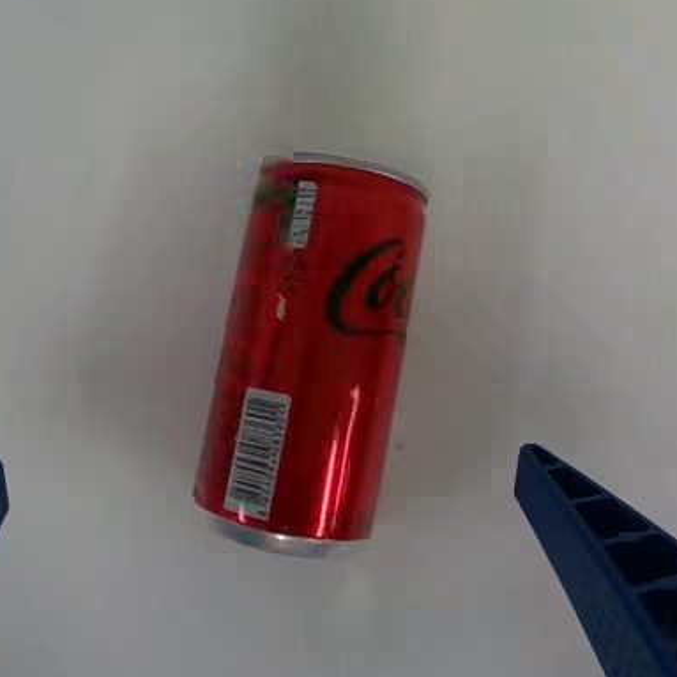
I'd like to know the width of the red cola can near (310, 350). I need it in millimeters. Just the number.
Answer: 51
From the image, estimate how long the red cola can near (310, 350) really is. I need it in millimeters. Just the number.
Answer: 105
